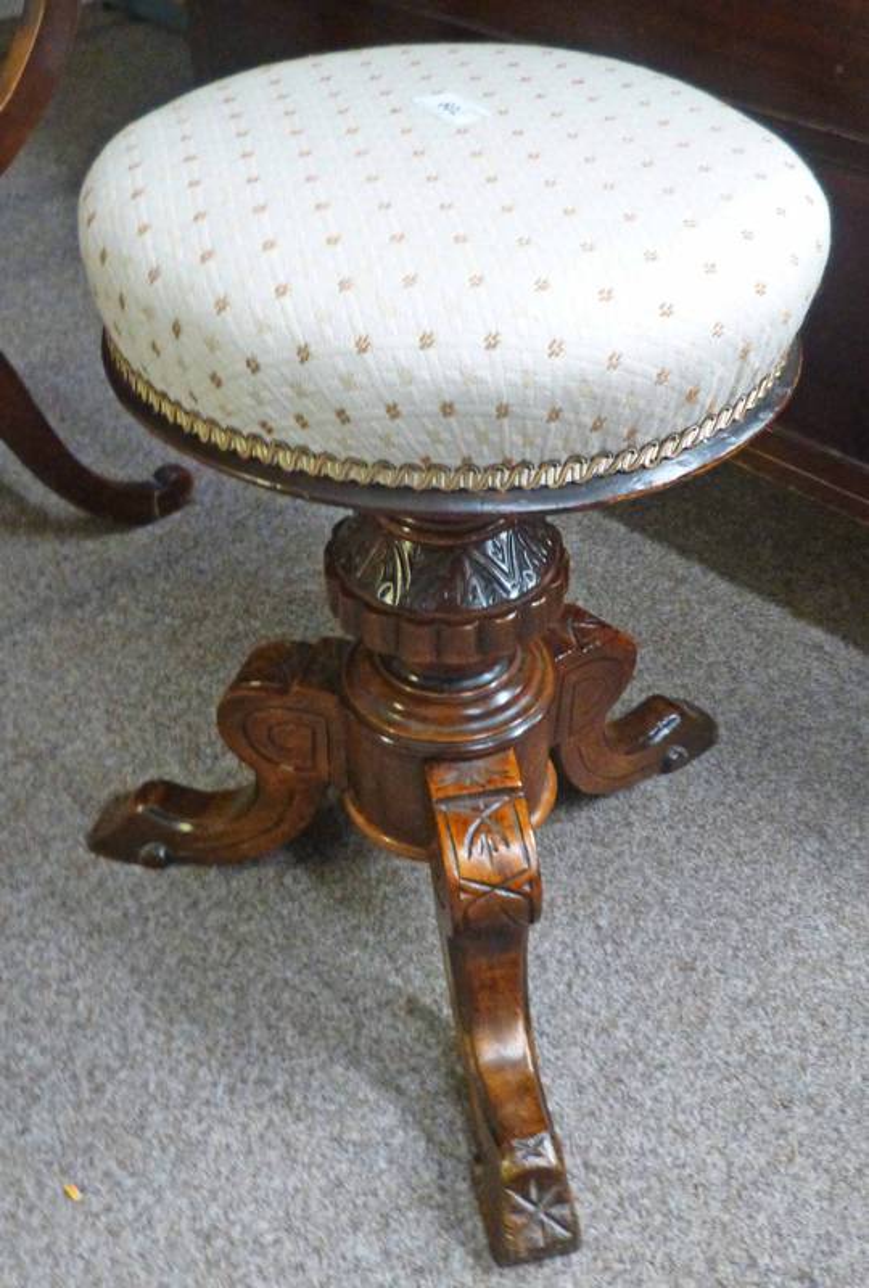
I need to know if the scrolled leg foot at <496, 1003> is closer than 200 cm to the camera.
yes
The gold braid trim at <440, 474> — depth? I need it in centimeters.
84.2 cm
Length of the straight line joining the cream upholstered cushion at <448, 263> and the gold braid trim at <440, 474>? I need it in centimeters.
9.1 cm
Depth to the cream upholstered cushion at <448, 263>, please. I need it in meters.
0.824 m
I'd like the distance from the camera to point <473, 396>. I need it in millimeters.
809 mm
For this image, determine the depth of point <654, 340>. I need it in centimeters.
82.1 cm
